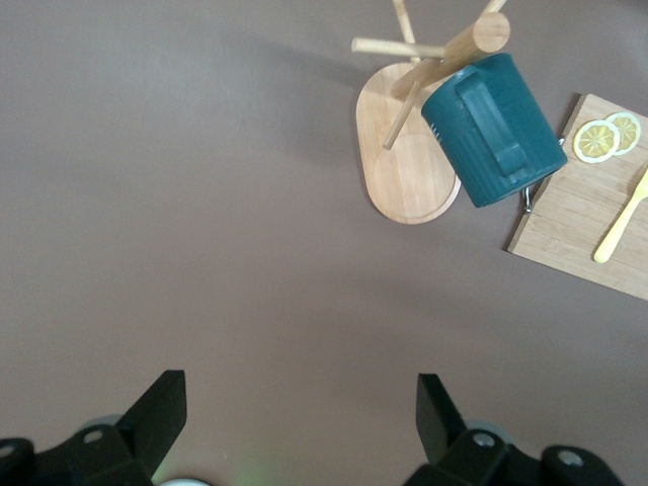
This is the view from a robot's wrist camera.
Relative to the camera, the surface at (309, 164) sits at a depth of 56 centimeters.
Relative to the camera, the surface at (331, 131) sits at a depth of 55 centimeters.
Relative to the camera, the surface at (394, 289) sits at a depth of 61 centimeters.
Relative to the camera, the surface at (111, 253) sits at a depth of 58 centimeters.
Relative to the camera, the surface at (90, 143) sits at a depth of 54 centimeters.
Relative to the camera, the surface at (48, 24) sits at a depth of 50 centimeters.
